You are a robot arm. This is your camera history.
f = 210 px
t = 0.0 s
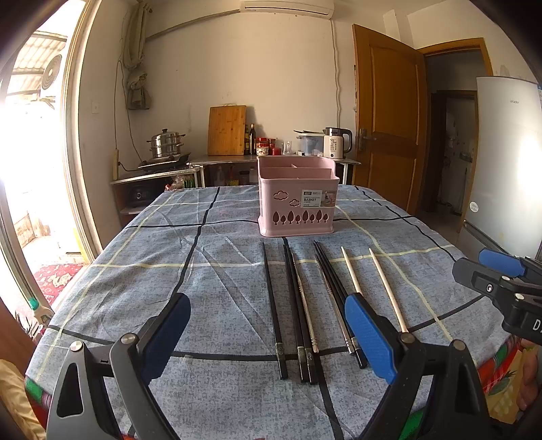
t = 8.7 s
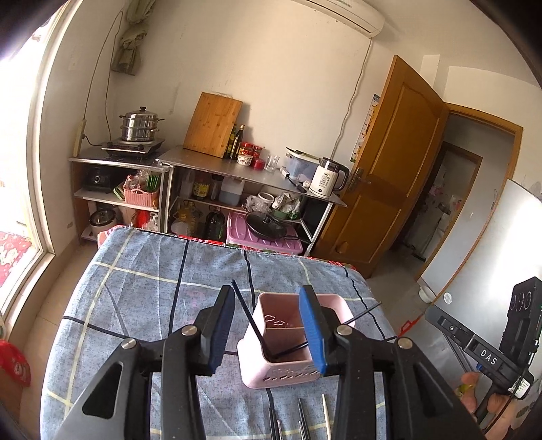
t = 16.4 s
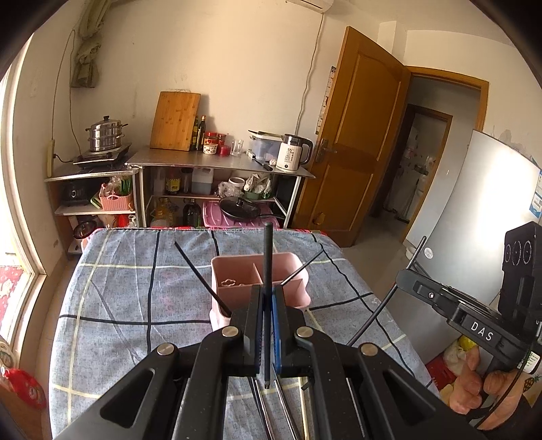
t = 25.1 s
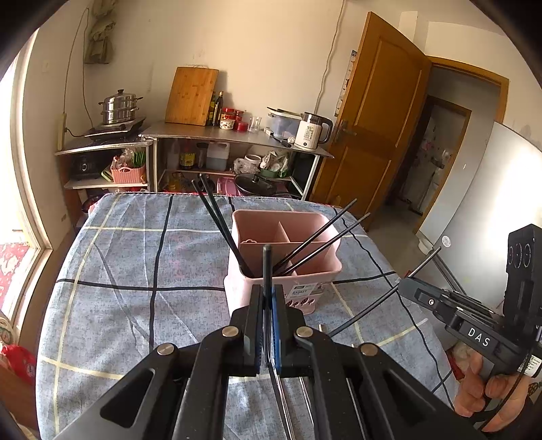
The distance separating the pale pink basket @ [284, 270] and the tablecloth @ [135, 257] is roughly 276 millimetres.
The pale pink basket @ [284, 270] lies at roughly 280 millimetres from the camera.
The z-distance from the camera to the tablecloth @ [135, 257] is 332 millimetres.
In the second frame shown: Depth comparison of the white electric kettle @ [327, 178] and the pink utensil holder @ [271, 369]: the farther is the white electric kettle.
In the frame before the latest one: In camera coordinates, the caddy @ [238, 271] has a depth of 344 millimetres.
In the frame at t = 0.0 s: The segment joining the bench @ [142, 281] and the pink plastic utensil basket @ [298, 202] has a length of 297 millimetres.
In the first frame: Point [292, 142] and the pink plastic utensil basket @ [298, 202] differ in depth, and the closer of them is the pink plastic utensil basket @ [298, 202].
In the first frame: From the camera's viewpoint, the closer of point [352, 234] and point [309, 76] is point [352, 234].
